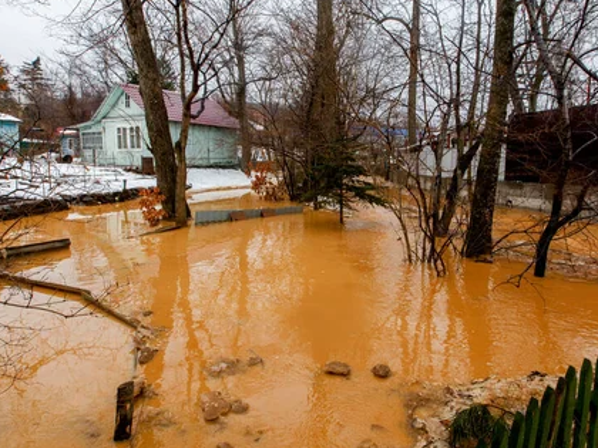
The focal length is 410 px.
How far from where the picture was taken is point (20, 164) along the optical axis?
8.24ft

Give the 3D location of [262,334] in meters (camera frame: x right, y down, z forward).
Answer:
(-0.37, 1.14, 4.28)

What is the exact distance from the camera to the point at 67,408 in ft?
10.3

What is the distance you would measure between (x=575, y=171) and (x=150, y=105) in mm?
10108

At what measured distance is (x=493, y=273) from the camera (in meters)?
6.30

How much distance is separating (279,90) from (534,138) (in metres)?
11.8

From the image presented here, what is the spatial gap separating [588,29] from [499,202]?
7407mm

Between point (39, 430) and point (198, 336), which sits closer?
point (39, 430)

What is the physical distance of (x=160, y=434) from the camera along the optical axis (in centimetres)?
279

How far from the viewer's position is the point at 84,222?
450 inches

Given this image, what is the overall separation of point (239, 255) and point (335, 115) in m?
4.91

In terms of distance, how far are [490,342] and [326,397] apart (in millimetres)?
1954

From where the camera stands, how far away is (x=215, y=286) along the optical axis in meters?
5.89

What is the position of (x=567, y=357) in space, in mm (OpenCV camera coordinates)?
(2480, 1231, 3681)

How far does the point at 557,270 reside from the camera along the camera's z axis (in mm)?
6397

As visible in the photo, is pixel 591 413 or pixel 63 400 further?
pixel 63 400

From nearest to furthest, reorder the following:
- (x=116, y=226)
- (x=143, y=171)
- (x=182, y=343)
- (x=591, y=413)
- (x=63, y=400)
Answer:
(x=591, y=413)
(x=63, y=400)
(x=182, y=343)
(x=116, y=226)
(x=143, y=171)

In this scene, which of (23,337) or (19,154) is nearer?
(19,154)

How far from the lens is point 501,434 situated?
1566 mm

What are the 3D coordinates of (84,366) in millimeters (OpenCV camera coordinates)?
(-1910, 1266, 3793)

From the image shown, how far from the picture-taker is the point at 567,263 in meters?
6.79

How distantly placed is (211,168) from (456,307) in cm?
2367

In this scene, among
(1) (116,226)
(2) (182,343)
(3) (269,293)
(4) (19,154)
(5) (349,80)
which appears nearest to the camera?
(4) (19,154)
